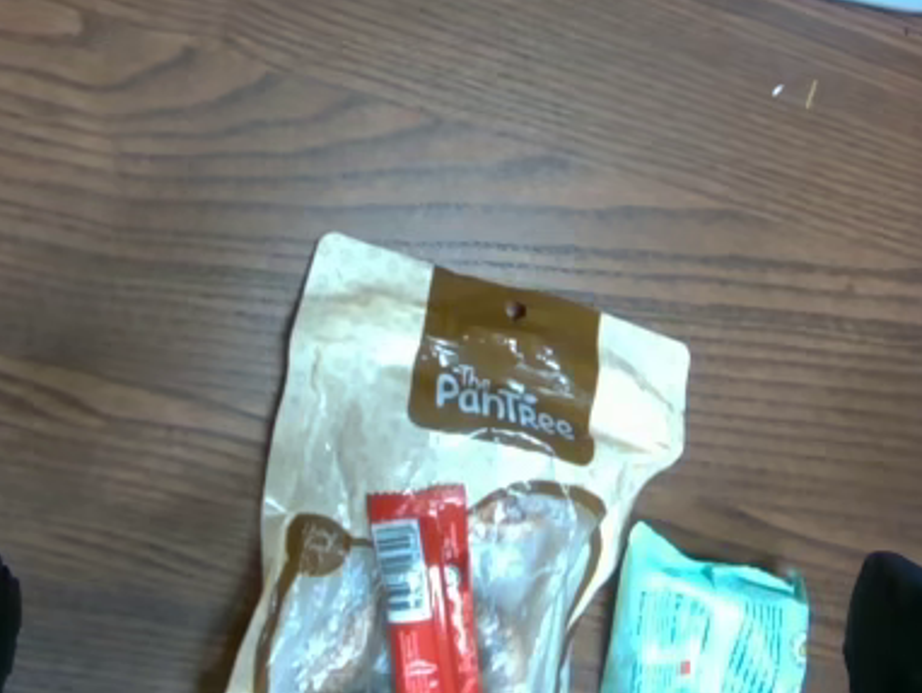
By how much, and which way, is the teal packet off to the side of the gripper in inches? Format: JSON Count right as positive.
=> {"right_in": 1.3}
